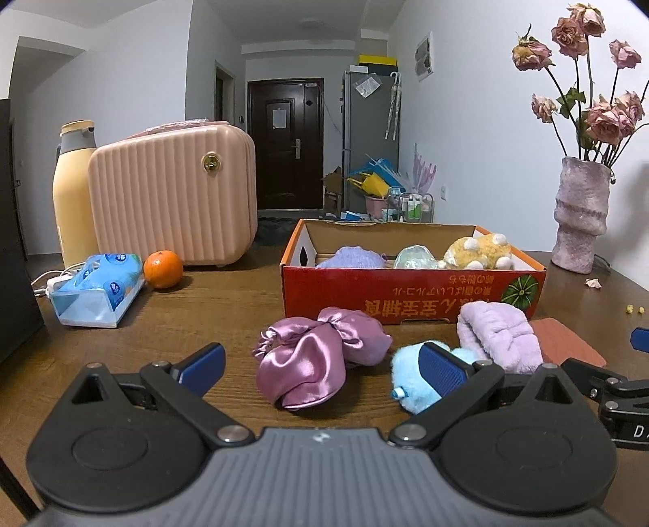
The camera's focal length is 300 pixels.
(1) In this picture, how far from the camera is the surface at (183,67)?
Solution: About 6.7 feet.
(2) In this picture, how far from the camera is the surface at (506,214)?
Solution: About 3.6 feet.
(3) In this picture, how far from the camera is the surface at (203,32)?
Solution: About 7.2 feet.
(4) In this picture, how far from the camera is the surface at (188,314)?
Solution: About 1.2 feet.
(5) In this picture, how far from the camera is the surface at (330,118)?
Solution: About 14.1 feet.
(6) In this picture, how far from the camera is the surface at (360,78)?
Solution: About 8.3 feet.
